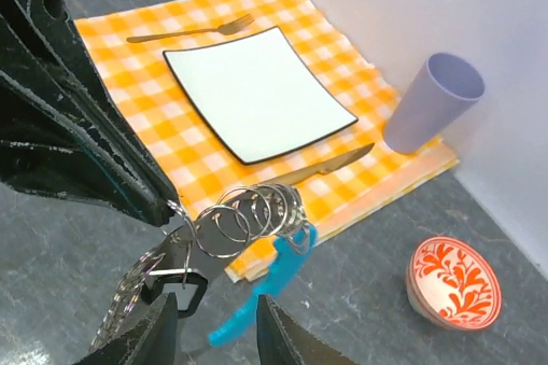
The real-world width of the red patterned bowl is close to 11.7 cm.
